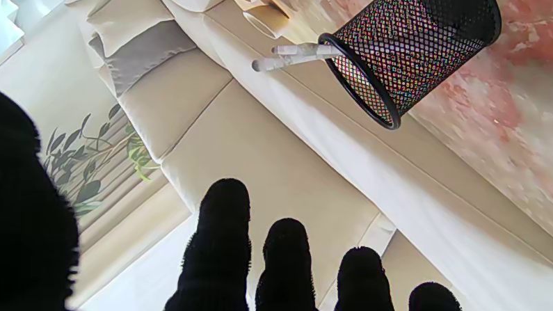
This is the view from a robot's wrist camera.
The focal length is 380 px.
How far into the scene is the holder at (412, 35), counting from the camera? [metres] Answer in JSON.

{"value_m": 0.269}

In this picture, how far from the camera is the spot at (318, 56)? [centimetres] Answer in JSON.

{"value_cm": 28.6}

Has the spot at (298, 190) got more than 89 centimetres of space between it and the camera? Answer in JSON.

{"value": false}

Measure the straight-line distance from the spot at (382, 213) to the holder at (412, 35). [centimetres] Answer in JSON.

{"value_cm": 31.5}

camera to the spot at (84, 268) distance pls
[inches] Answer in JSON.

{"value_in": 25.2}

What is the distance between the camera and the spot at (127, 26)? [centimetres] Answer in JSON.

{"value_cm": 90.9}

